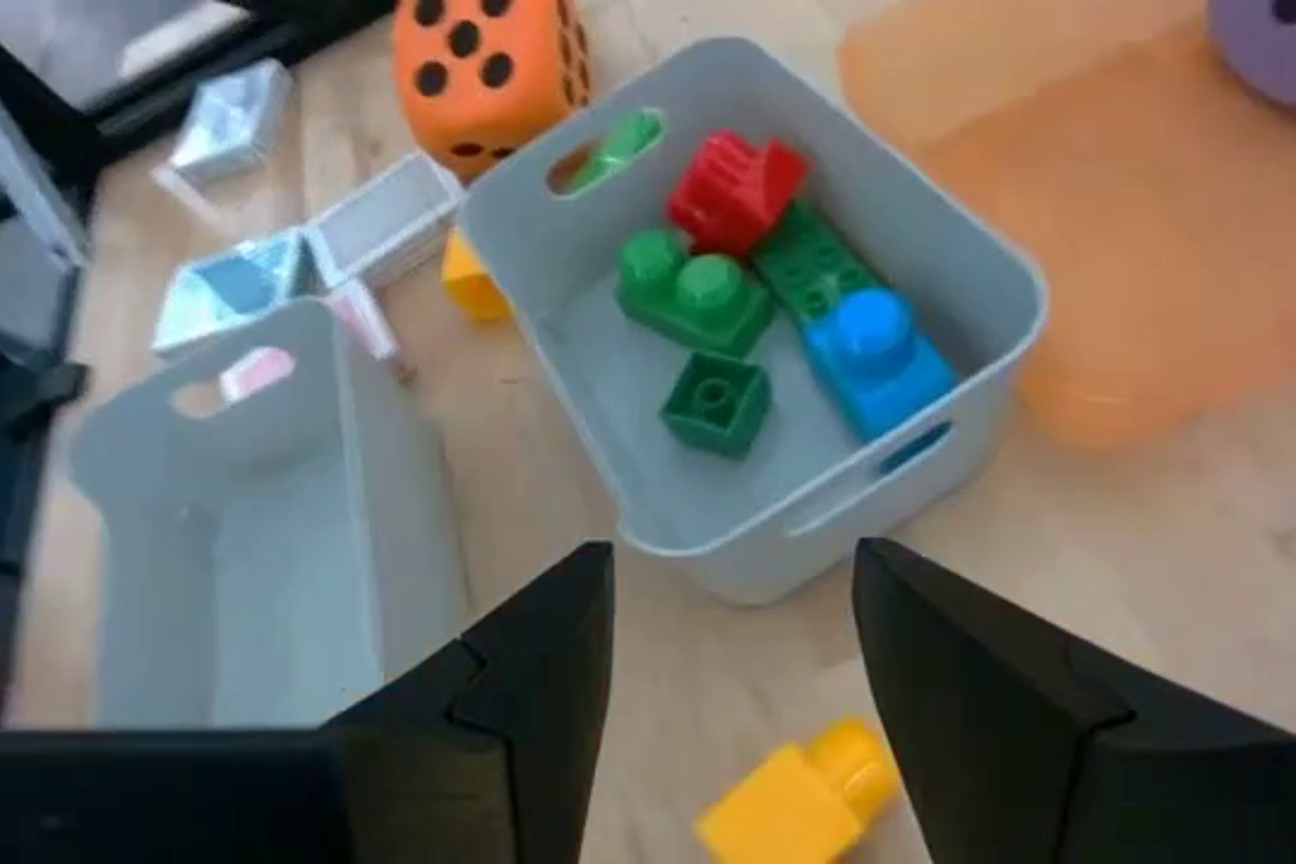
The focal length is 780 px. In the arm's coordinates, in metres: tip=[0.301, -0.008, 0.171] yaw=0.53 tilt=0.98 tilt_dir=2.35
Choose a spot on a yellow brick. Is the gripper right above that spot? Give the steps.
Yellow brick: pixel (798, 793)
Where the gripper would land: (867, 757)
Gap right in the image ≈ -0.019 m
Gap up in the image ≈ -0.009 m
Image right, in the arm's axes = (cos(yaw), sin(yaw)) = (cos(0.53), sin(0.53)) = (0.863, 0.506)
Image up, in the arm's axes = (-sin(yaw), cos(yaw)) = (-0.506, 0.863)
Move = gap right × image right + gap up × image up = -0.019 × (0.863, 0.506) + (-0.009) × (-0.506, 0.863) = (-0.012, -0.017) m
New position = tip + move = (0.301, -0.008) + (-0.012, -0.017) = (0.289, -0.025) m
Distance to move = √((-0.012)² + (-0.017)²) = 0.021 m
Lined up (within 0.02 m)? 0.021 ≥ 0.02, so no
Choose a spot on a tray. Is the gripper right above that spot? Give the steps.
Tray: pixel (956, 265)
Where the gripper would land: (867, 757)
Gap right in the image ≈ 0.053 m
Gap up in the image ≈ 0.136 m
Image right, in the arm's axes = (cos(yaw), sin(yaw)) = (cos(0.53), sin(0.53)) = (0.863, 0.506)
Image up, in the arm's axes = (-sin(yaw), cos(yaw)) = (-0.506, 0.863)
Move = gap right × image right + gap up × image up = 0.053 × (0.863, 0.506) + 0.136 × (-0.506, 0.863) = (-0.023, 0.144) m
New position = tip + move = (0.301, -0.008) + (-0.023, 0.144) = (0.278, 0.136) m
Distance to move = √((-0.023)² + 0.144²) = 0.146 m
Lined up (within 0.02 m)? 0.146 ≥ 0.02, so no
